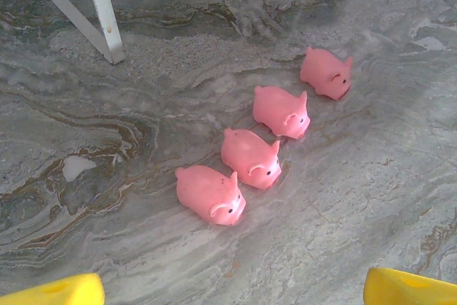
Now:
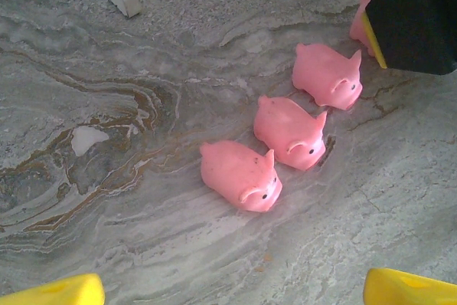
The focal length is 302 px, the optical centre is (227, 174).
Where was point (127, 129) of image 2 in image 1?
[112, 157]
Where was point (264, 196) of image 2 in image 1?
[230, 210]
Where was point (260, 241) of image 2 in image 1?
[229, 251]
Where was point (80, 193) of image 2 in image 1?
[70, 214]
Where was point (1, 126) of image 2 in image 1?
out of view
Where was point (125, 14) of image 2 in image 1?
[110, 61]
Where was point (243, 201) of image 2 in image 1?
[212, 214]
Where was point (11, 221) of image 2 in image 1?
[6, 240]
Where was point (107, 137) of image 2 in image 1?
[94, 165]
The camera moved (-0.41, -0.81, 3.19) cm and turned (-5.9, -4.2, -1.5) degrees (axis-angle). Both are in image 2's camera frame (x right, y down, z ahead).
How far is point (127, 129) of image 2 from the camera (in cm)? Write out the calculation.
Match in image 1: (112, 157)
Lens distortion: small
With the camera's turn undone = (112, 157) rotated by (5.9, 4.2, 1.5) degrees = (136, 124)
Shift in x = 136 - 127 = 9 px, too small to triangulate
Estimated depth ≈ 18.5 cm
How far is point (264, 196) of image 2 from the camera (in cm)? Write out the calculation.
Match in image 1: (230, 210)
Lens distortion: small
With the camera's turn undone = (230, 210) rotated by (5.9, 4.2, 1.5) degrees = (252, 179)
Shift in y = 179 - 196 = -17 px
Pixels from centre = 179 - 174 = 5 px
Depth = (focal length · move down - pixels from centre · move ahead) / shift = (302 · (-0.81) - 5 · 3.19) / (-17) = (-244.62 - 15.95) / (-17) = -260.57 / (-17) = 15.3 cm
